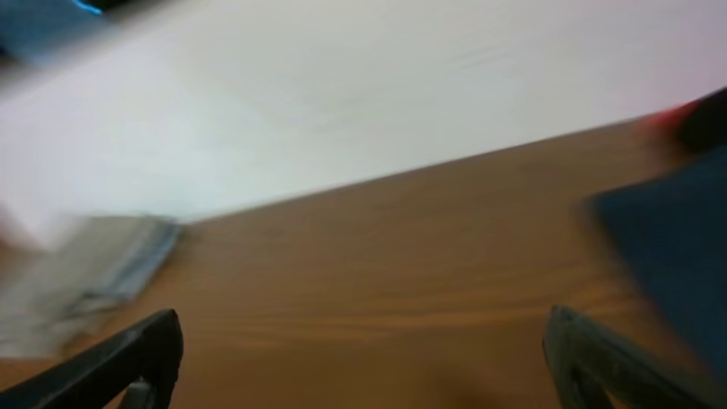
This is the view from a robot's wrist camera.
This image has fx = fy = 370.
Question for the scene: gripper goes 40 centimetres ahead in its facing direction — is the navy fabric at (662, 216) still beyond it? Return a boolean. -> false
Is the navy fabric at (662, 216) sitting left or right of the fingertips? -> Easy: right.
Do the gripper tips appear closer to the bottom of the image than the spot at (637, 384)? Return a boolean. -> False.
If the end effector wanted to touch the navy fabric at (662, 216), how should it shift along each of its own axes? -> Move 27.9 centimetres right, 8.1 centimetres down and 23.3 centimetres forward.
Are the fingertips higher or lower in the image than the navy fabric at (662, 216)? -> The fingertips are lower in the image.
